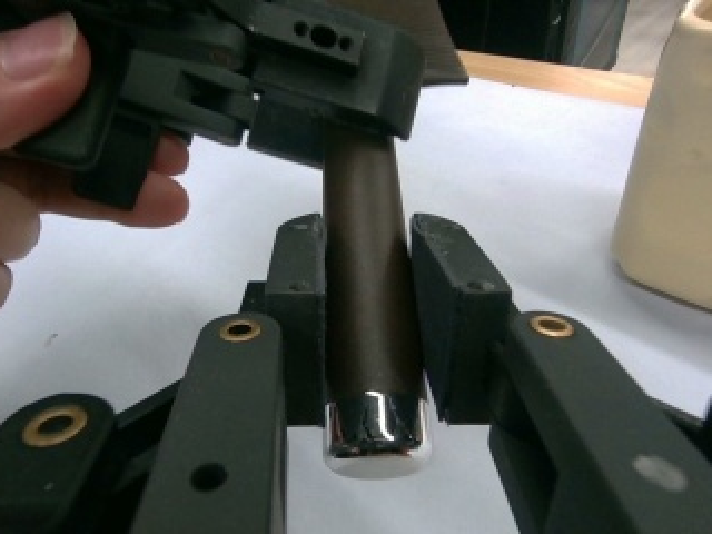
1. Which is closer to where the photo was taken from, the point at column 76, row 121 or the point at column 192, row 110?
point at column 76, row 121
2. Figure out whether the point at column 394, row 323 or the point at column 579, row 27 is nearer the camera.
point at column 394, row 323
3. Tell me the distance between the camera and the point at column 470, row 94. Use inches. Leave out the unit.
15
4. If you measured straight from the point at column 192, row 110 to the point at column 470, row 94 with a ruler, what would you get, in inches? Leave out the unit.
12
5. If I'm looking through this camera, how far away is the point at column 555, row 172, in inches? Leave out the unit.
12
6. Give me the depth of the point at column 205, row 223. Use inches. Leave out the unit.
12
